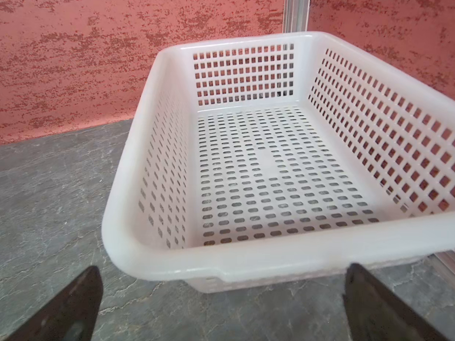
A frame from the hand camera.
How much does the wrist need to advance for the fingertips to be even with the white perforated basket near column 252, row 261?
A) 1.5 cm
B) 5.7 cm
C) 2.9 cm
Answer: A
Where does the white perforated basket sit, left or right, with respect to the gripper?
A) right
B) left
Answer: A
